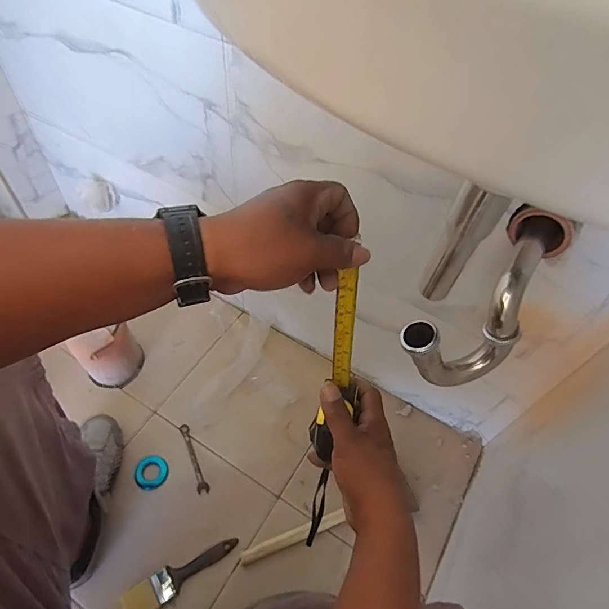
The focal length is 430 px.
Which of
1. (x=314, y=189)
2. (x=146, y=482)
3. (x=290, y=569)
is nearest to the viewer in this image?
(x=314, y=189)

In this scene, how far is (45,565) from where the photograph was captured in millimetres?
413

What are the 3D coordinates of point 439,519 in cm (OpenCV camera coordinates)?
(24.5, 39.1, 78.9)

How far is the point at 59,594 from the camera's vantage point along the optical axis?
1.375ft

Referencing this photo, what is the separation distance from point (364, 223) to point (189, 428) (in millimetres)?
539

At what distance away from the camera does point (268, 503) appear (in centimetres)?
79.3

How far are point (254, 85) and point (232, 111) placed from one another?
2.53 inches

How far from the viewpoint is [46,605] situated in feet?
1.327

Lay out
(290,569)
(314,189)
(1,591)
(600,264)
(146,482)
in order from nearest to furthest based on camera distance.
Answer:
(314,189), (1,591), (600,264), (290,569), (146,482)

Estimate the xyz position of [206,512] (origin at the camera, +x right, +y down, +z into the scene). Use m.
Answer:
(-0.176, 0.374, 0.780)

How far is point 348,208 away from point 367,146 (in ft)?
0.823

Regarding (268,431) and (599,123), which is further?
(268,431)

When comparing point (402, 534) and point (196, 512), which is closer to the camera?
point (402, 534)

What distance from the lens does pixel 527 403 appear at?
0.713 metres

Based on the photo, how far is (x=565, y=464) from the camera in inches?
20.20

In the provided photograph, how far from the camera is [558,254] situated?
0.493 metres

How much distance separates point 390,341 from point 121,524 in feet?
1.978

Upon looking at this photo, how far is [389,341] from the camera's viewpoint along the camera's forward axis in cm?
89.5

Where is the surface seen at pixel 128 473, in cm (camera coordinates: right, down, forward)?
(-33.0, 31.7, 81.2)

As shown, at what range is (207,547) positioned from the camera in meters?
0.742

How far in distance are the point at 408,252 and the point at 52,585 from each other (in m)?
0.545

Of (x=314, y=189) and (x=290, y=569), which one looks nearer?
(x=314, y=189)

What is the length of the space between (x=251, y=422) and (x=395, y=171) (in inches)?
22.56
